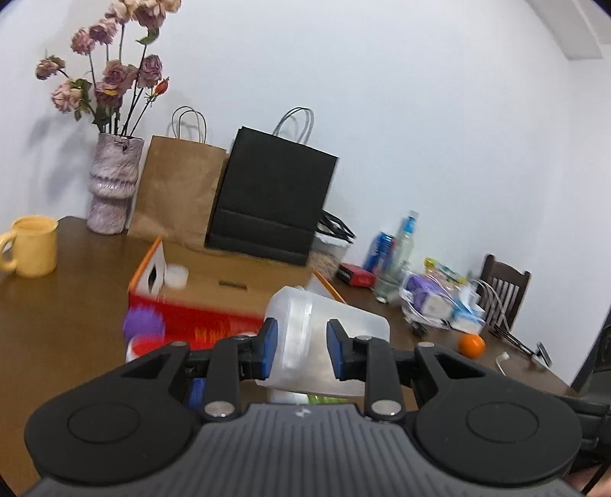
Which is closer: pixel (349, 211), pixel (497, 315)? Looks like pixel (349, 211).
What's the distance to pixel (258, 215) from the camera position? 67.2 centimeters, roughly.
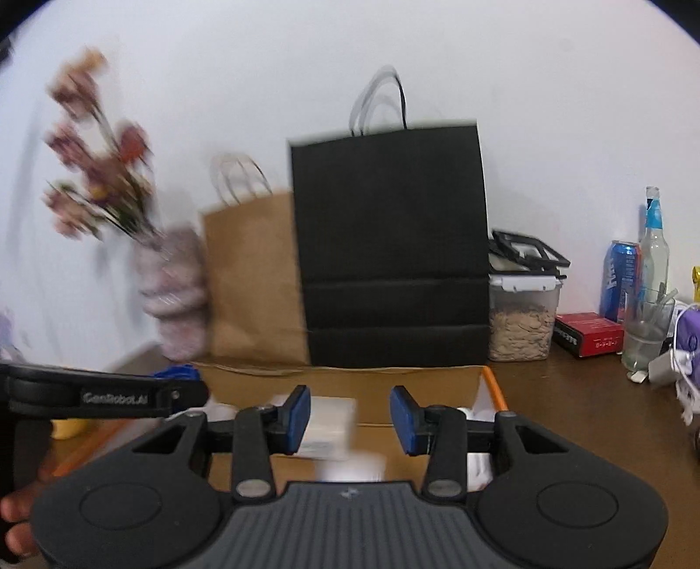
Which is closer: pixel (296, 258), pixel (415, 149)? Looks like pixel (415, 149).
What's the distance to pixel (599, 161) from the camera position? 37.8 centimeters, roughly.
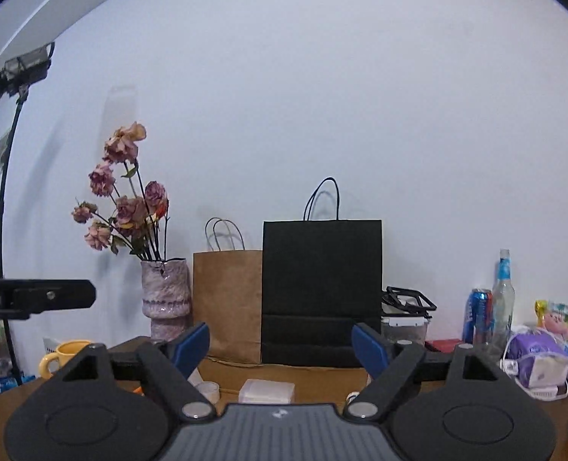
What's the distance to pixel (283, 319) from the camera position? 57.9 centimeters, roughly.
